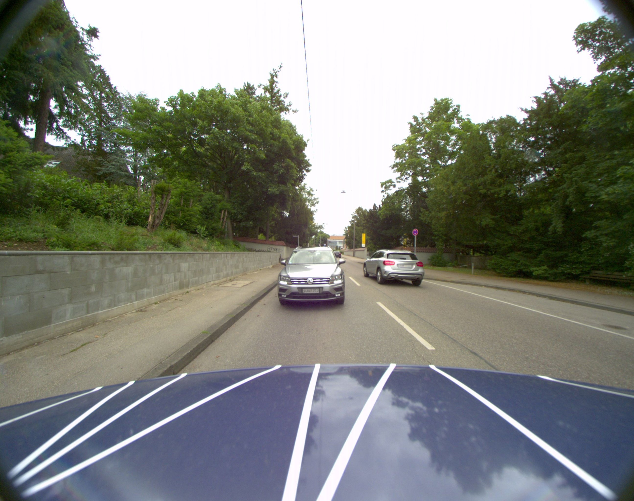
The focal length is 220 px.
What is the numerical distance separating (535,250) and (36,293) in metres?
18.3

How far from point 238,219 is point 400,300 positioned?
619 inches

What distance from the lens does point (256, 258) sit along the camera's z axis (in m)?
14.1

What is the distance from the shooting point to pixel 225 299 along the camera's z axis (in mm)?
6655

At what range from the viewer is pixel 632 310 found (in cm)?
644

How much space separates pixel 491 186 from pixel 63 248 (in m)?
17.5

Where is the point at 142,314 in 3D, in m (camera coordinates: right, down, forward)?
(-3.88, 1.35, 4.91)

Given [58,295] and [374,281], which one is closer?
[58,295]

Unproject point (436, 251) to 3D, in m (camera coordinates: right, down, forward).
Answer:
(12.46, -0.17, 23.48)

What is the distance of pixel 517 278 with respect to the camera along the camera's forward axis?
43.4 feet

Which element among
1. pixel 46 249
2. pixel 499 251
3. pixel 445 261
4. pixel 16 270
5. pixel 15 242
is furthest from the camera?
pixel 445 261

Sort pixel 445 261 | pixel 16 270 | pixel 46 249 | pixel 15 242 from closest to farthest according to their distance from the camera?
pixel 16 270, pixel 15 242, pixel 46 249, pixel 445 261

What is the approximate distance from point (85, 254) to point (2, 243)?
1105 mm

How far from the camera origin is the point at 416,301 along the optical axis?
22.8 ft

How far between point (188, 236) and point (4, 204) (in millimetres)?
6598

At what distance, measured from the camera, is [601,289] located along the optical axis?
32.4ft

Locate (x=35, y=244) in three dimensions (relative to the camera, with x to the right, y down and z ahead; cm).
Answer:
(-568, -16, 447)

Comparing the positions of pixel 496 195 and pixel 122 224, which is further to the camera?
pixel 496 195

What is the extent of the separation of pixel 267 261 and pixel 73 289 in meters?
13.5

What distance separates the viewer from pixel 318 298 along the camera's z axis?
5.41 meters

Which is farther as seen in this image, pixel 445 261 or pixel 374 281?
pixel 445 261

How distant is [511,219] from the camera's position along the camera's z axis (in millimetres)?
13484

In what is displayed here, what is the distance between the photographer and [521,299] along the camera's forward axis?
323 inches
